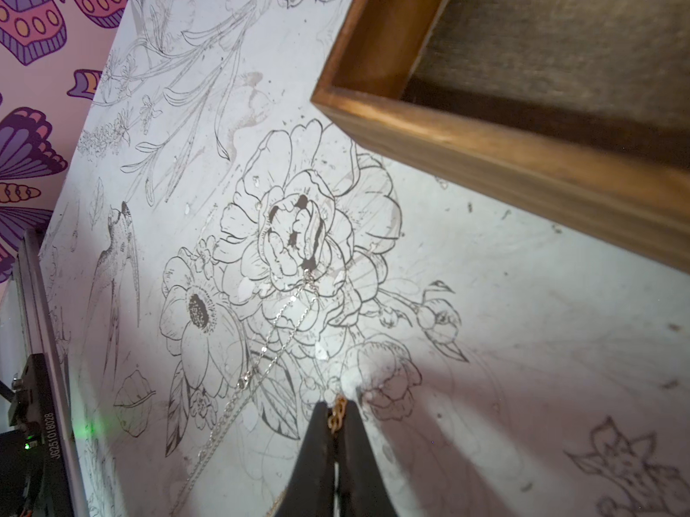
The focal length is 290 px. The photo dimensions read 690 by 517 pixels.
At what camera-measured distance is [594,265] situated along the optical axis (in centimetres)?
8.2

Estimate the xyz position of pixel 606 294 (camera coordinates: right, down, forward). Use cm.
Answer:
(6.9, 0.9, 8.0)

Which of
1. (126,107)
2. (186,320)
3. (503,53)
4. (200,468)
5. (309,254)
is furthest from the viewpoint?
(126,107)

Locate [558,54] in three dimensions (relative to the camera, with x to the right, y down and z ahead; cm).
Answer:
(6.4, -5.7, 8.9)

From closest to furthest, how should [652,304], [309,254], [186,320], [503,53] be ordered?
[652,304], [503,53], [309,254], [186,320]

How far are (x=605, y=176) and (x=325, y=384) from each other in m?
0.107

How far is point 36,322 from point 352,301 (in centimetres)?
42.8

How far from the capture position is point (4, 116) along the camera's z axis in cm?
33.4

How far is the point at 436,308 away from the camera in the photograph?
10.2 cm

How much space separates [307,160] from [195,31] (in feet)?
0.550

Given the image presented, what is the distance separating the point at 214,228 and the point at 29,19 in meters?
0.391

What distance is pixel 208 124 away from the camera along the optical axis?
0.190 m

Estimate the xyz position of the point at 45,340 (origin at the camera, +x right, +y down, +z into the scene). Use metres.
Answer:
(-0.328, 0.084, 0.306)

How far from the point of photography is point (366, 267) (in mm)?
117

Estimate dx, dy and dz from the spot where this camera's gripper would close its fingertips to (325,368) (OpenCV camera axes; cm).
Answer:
(-0.5, -0.6, 2.6)

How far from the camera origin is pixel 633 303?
0.077 meters

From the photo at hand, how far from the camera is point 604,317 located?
8.0 centimetres

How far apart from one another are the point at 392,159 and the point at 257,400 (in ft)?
0.393

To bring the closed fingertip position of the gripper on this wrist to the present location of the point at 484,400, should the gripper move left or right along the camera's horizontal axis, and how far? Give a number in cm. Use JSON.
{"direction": "right", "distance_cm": 4.6}

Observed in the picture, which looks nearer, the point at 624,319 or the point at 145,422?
the point at 624,319

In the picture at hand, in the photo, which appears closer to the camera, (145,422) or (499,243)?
(499,243)

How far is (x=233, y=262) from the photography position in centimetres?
16.0

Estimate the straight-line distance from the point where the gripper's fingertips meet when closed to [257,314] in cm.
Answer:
6.8

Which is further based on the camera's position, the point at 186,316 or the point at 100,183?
the point at 100,183

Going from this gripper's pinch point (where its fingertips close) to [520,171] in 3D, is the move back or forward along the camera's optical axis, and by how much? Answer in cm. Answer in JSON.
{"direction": "back", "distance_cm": 3.4}

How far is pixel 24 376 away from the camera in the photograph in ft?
0.966

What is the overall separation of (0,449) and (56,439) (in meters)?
0.041
